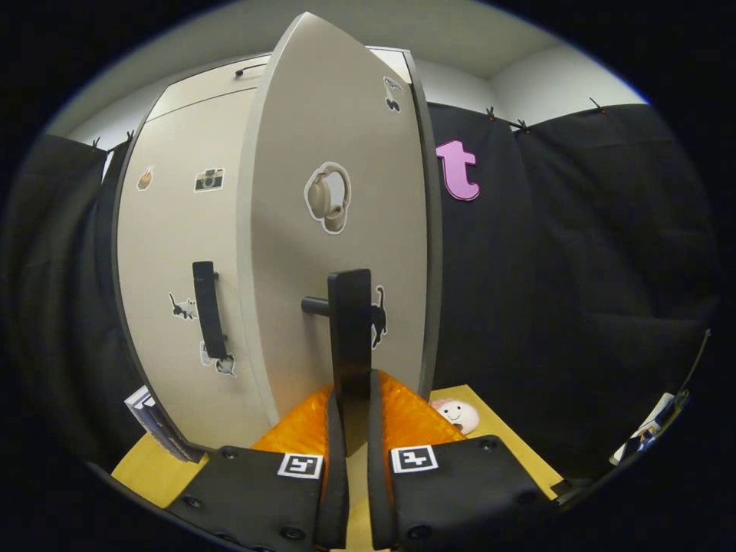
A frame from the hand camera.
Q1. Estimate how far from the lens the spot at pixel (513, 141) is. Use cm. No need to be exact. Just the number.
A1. 72

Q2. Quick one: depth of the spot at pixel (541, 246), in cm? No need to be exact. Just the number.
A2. 78

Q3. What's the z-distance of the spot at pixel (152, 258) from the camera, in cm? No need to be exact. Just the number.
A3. 13

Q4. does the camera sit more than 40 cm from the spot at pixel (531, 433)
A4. Yes.

